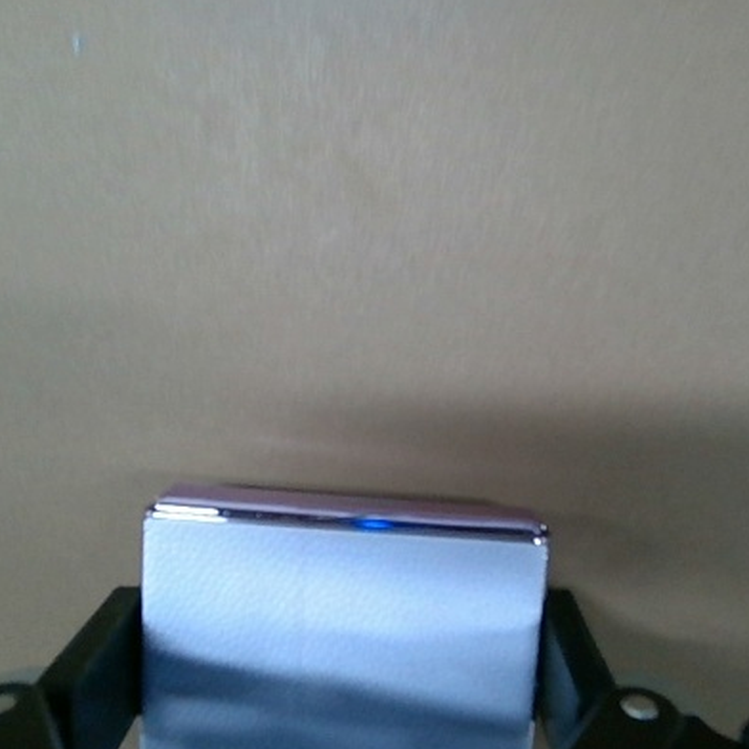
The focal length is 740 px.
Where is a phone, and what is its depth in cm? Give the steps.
Position in the image: (341, 644)
Endpoints: (143, 643), (535, 648)
Size in pixels = √((535 − 143)² + (648 − 643)²) = 392 px
Real size ≈ 7.3 cm
Depth = focal length × real size ÷ size in pixels = 740 × 7.3 ÷ 392 = 13.8 cm
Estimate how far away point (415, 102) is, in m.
0.150
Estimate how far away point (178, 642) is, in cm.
13.7
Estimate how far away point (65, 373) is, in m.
0.163
